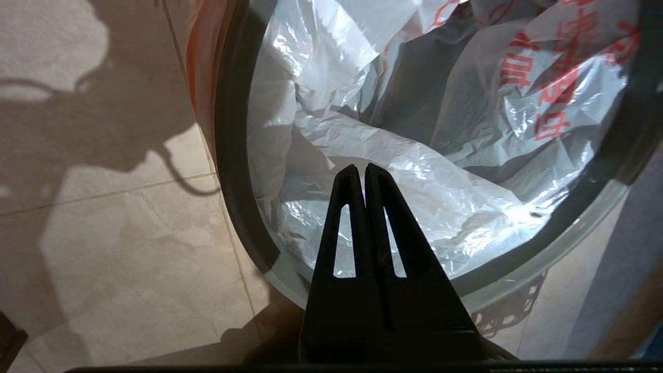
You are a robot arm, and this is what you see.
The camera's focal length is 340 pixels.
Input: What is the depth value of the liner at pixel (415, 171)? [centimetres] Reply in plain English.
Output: The depth is 21.6 centimetres.
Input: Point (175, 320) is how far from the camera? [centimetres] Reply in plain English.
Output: 52.8 centimetres, roughly.
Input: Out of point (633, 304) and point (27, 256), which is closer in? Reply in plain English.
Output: That would be point (27, 256).
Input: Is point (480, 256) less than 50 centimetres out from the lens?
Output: Yes
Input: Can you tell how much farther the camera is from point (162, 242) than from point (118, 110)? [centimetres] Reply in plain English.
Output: Just about 8.2 centimetres.
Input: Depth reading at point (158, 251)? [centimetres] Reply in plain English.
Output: It's roughly 46.4 centimetres from the lens.
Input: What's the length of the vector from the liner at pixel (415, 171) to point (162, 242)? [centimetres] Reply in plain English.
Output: My estimate is 38.3 centimetres.
